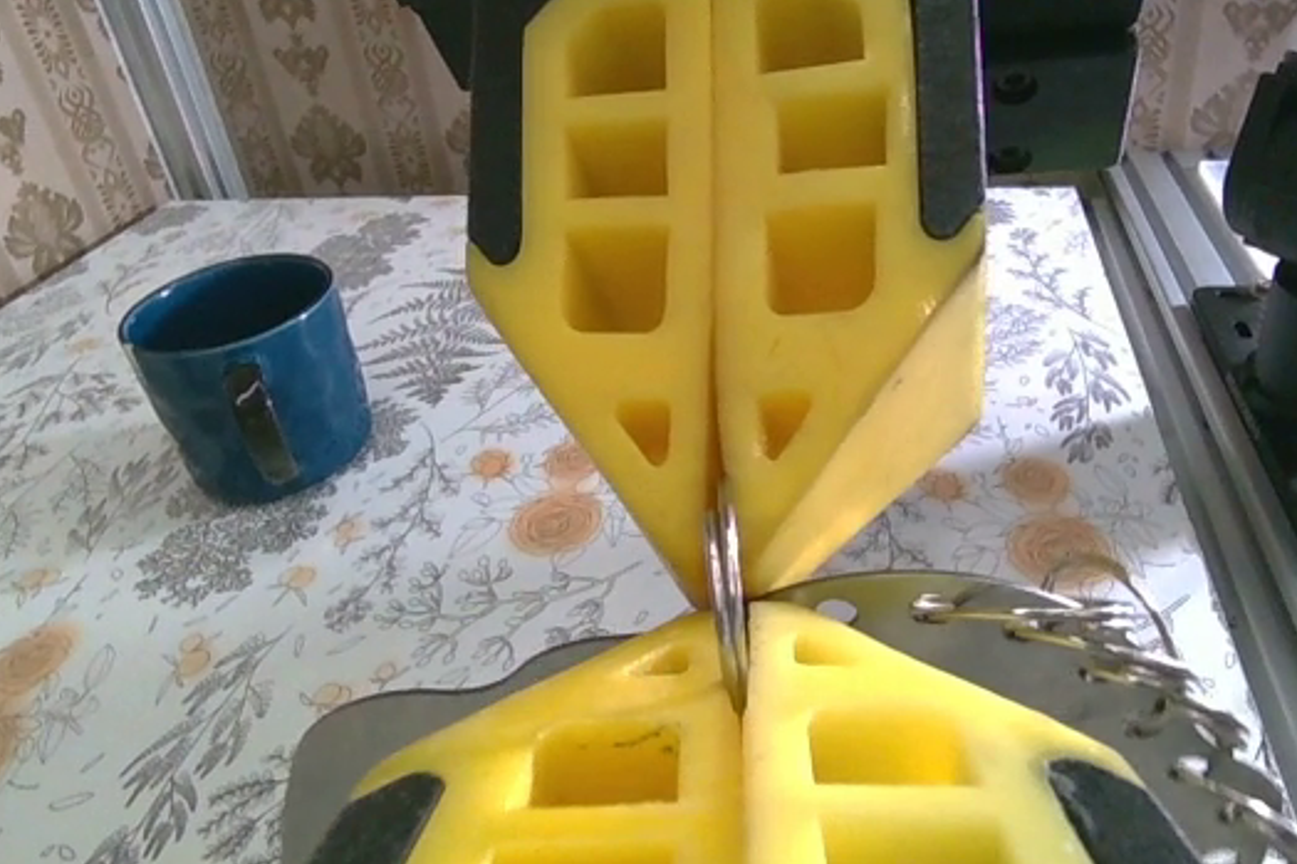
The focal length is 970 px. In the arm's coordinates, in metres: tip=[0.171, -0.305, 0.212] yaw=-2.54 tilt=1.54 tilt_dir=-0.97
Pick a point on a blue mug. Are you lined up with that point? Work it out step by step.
Blue mug: at (241, 352)
Spot straight below the gripper: (744, 659)
Error right in the image ≈ -0.211 m
Error up in the image ≈ 0.266 m
Image right, in the arm's axes = (cos(yaw), sin(yaw)) = (cos(-2.54), sin(-2.54)) = (-0.824, -0.566)
Image up, in the arm's axes = (-sin(yaw), cos(yaw)) = (0.566, -0.824)
Move = error right * image right + error up * image up = -0.211 * (-0.824, -0.566) + 0.266 * (0.566, -0.824) = (0.324, -0.100) m
Target = tip + move = (0.171, -0.305) + (0.324, -0.100) = (0.495, -0.405) m
Distance to move = sqrt(0.324^2 + (-0.100)^2) = 0.339 m
Lined up (within 0.02 m)? 0.339 >= 0.02, so no
